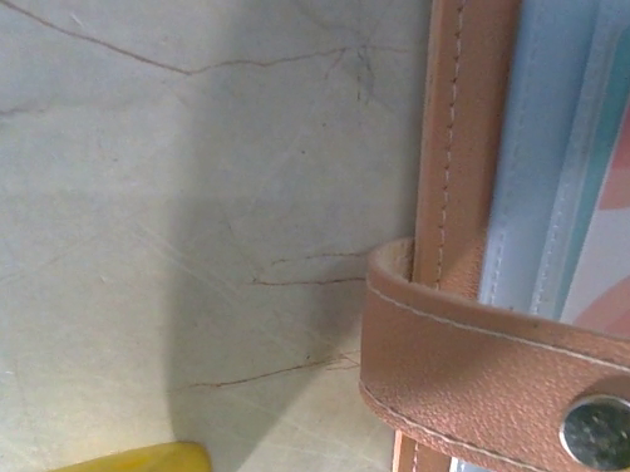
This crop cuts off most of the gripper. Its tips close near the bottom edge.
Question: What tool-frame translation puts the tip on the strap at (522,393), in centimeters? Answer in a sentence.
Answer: For the jaws to reach the strap at (522,393), they need to travel 1.6 cm to the right, 3.7 cm up and 2.6 cm back.

